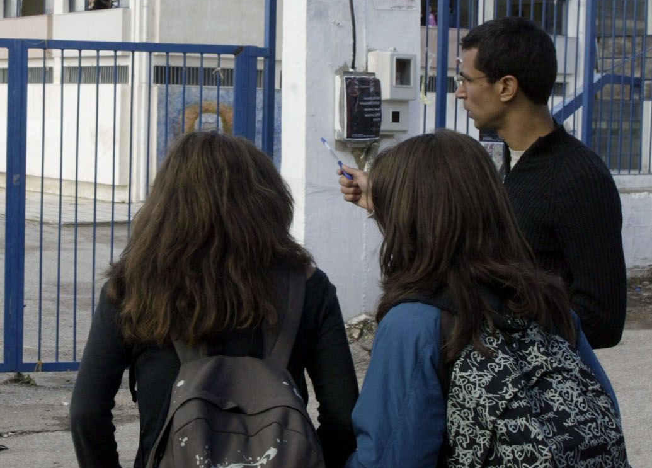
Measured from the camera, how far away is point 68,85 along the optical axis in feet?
87.5

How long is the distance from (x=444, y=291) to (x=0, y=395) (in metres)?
5.16

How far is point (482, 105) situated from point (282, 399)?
1.40 meters

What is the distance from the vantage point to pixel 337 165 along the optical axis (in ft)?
27.5

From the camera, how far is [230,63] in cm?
804

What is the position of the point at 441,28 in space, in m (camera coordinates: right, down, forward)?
(0.89, -1.60, 8.79)

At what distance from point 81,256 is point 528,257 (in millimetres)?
12353

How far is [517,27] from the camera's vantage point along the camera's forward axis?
3.27 metres

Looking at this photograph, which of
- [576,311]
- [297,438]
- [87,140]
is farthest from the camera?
[87,140]

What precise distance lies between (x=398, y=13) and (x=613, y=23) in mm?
2596

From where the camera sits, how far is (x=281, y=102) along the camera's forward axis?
27.2ft

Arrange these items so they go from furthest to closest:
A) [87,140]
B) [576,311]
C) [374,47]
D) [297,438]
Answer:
[87,140]
[374,47]
[576,311]
[297,438]

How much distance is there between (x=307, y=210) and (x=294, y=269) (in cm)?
571

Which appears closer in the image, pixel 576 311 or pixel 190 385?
pixel 190 385

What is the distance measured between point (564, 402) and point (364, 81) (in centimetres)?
586

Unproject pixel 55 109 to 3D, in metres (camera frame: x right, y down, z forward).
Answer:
(-5.69, -2.63, 23.00)

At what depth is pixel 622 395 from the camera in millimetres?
7082

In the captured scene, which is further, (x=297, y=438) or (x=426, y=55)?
(x=426, y=55)

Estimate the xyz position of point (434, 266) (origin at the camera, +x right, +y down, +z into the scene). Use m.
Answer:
(0.22, 0.07, 2.36)

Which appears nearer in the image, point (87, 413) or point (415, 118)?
point (87, 413)

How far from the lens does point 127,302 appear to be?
7.65 feet

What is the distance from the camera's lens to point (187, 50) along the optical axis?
7.36 m

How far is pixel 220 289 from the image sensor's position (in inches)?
91.0
